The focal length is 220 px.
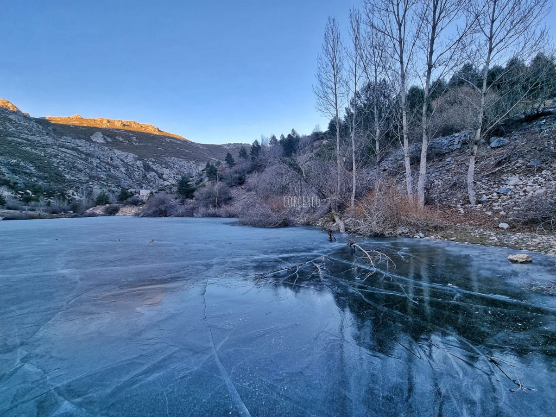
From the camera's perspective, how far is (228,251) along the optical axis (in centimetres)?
621

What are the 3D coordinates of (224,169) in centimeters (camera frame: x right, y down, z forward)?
(-891, -650, 3706)

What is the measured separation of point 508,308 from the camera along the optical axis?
102 inches

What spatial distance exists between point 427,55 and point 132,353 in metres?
12.6

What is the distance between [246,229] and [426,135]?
924 centimetres

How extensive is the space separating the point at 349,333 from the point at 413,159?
15.6m

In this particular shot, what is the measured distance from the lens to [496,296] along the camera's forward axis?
2904 mm

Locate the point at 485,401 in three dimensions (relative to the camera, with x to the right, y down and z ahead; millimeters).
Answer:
(1311, 1214, 1392)

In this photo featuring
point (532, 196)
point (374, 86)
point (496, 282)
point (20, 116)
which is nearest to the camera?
point (496, 282)

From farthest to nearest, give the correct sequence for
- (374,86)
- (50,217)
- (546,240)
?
1. (50,217)
2. (374,86)
3. (546,240)

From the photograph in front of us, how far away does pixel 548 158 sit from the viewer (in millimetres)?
8164

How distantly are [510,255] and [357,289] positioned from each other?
12.0 feet

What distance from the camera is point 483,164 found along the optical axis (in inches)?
403

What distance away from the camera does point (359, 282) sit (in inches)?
140

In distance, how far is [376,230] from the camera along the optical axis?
26.0 ft

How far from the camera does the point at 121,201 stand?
3381 centimetres

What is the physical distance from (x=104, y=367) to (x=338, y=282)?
3012 millimetres

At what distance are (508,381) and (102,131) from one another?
90761mm

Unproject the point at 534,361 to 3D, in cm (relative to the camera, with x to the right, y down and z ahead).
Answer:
(201, 119, 172)

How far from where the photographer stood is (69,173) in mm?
39000

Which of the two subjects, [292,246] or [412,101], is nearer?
[292,246]

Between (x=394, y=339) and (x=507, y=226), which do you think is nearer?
(x=394, y=339)

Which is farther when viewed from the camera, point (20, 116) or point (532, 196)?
point (20, 116)
